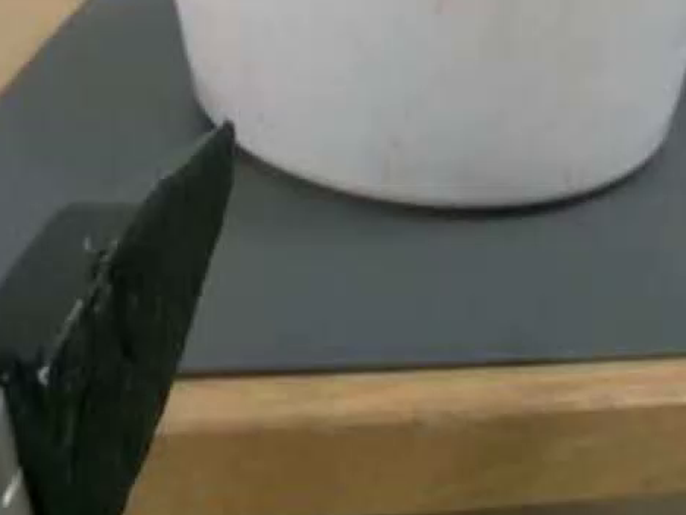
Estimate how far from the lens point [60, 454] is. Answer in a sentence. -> Measured from the camera, point [60, 454] is 8.6 centimetres away.
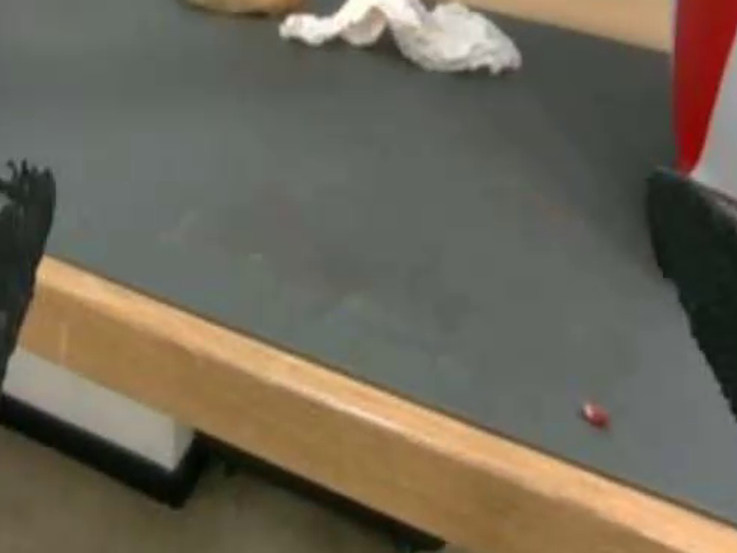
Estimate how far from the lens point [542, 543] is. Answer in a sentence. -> Measured from the camera, point [542, 543] is 20.6 centimetres away.
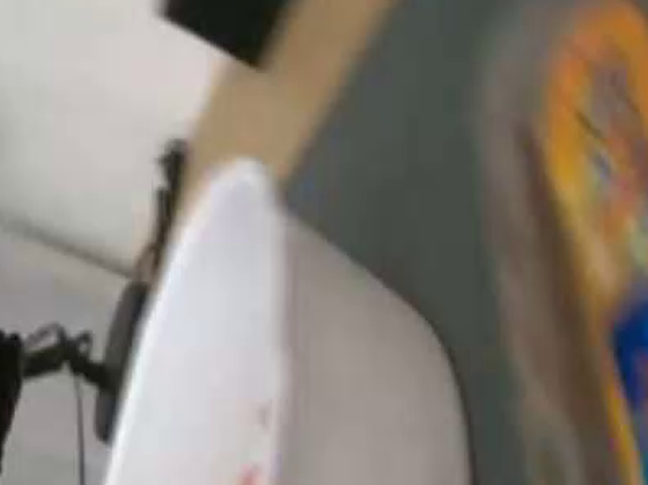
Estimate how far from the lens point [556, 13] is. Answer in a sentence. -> Measured from the camera, point [556, 13] is 31.4 centimetres away.
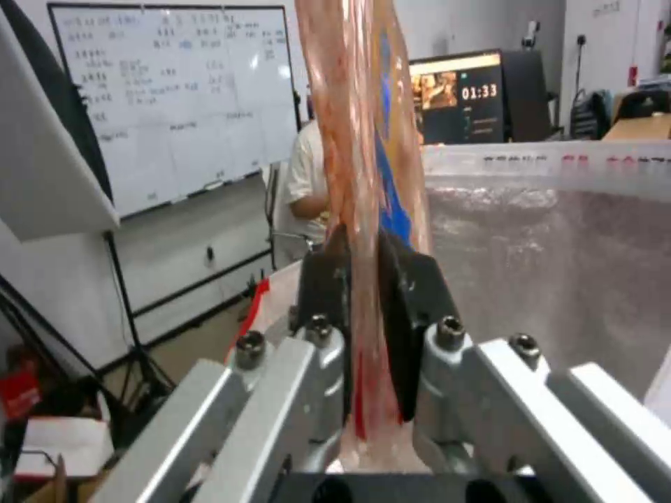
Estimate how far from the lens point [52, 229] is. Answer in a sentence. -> Measured from the camera, point [52, 229] is 128.7 centimetres away.
